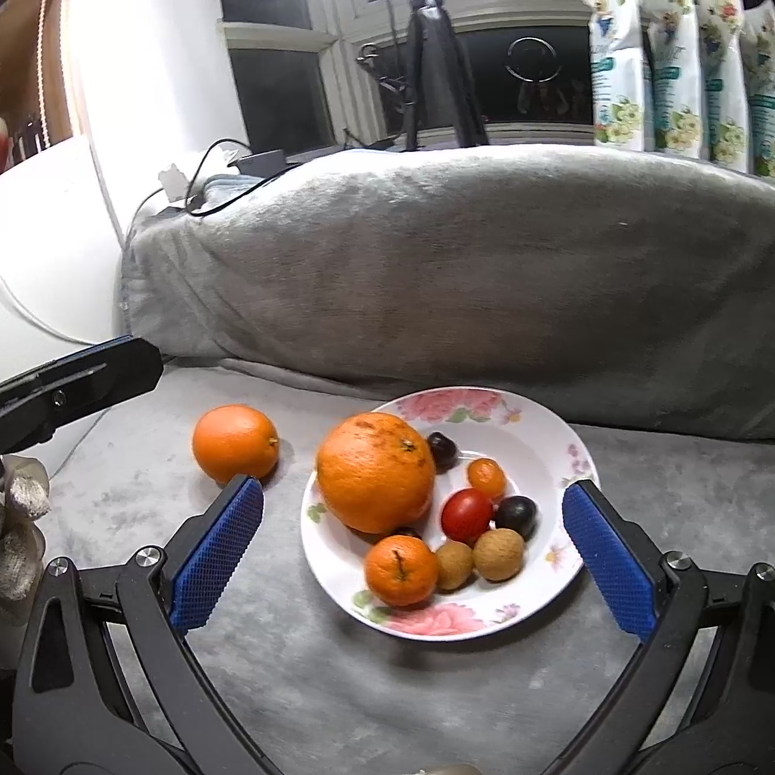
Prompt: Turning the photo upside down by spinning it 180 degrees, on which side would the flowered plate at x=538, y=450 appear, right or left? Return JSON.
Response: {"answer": "left"}

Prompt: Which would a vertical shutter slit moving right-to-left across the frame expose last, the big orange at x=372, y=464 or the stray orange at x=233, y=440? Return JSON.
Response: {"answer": "the stray orange"}

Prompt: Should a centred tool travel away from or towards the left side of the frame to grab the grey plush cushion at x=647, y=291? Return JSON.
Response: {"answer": "away from"}

